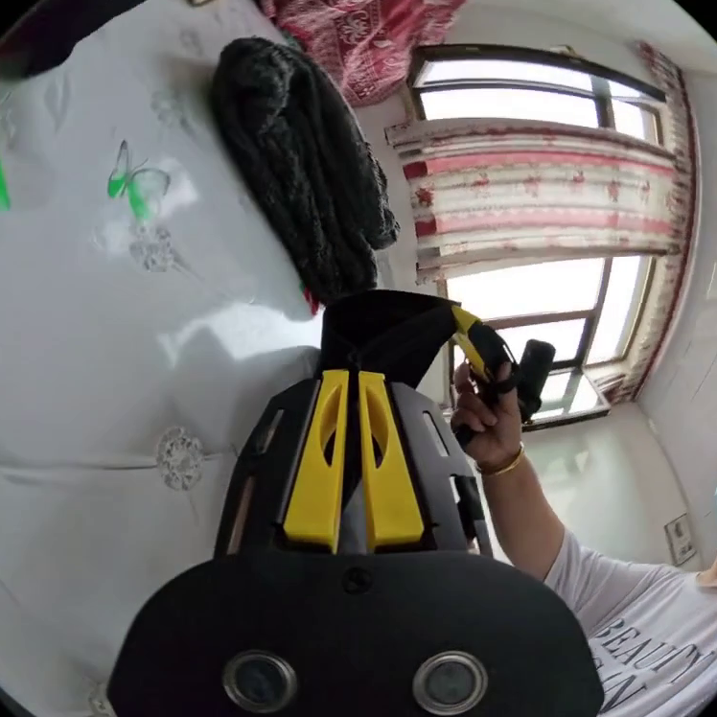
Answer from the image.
Of pixel column 566, row 170 and pixel column 583, row 218, which has the smaller depth? Answer in a sentence.
Answer: Pixel column 566, row 170 is the nearer one.
Quick one: depth of pixel column 422, row 264? Tell me briefly.
Answer: Approximately 2.17 meters.
Where along the depth axis is pixel column 548, row 226, counting from the camera? Tell me briefly.
Answer: Maybe 1.79 meters.
How far is it from pixel column 422, row 264 over to pixel column 566, row 170? Tell me briefly.
Answer: approx 1.48 meters
